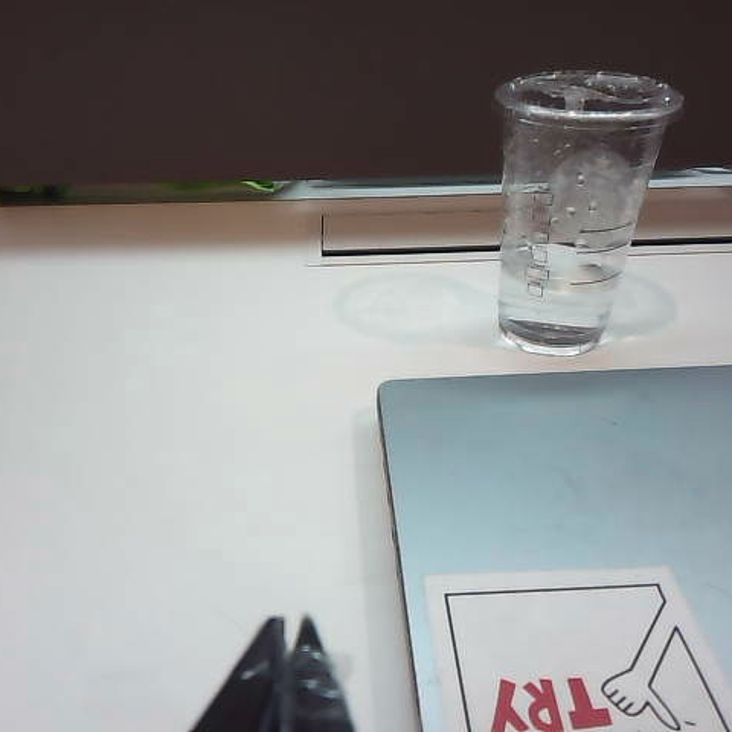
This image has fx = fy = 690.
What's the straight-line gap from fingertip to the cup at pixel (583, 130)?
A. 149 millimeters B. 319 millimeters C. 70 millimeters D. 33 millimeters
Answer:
B
